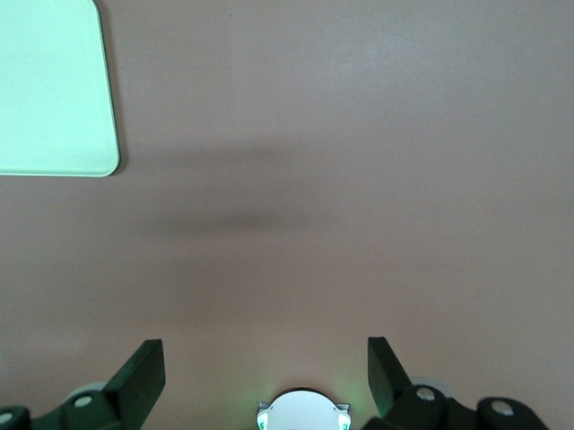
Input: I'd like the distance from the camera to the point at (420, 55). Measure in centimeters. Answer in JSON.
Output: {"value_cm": 47.7}
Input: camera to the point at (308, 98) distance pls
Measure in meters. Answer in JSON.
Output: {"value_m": 0.505}
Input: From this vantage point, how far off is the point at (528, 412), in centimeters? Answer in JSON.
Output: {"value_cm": 9.4}
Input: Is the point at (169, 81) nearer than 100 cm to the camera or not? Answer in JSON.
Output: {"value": true}
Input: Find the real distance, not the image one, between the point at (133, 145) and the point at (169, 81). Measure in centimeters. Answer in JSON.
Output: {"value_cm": 11.8}
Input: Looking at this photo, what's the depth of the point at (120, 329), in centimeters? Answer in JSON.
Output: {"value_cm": 66.2}
